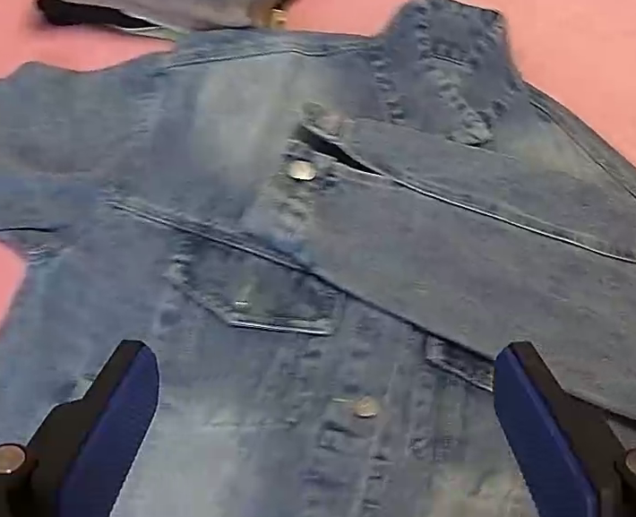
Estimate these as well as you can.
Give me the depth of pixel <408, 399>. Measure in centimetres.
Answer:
36.8cm.
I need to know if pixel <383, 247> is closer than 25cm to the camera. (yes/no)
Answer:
No.
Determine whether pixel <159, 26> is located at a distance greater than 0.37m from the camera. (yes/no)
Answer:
Yes.
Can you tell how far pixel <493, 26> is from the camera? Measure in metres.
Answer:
0.461m, roughly.
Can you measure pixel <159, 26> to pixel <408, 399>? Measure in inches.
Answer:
15.8in or so.
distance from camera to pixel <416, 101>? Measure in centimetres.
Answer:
46.4cm from the camera.
